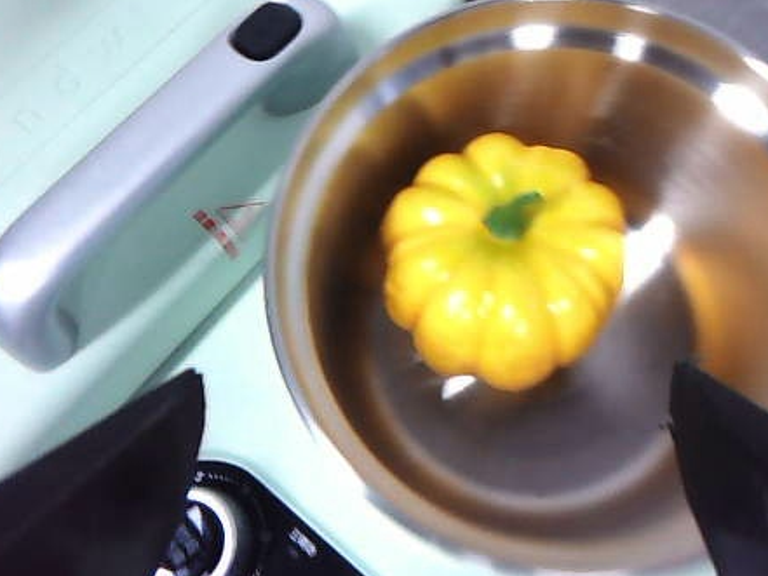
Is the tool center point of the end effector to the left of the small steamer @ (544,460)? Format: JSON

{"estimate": true}

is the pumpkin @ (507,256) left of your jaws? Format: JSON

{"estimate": false}

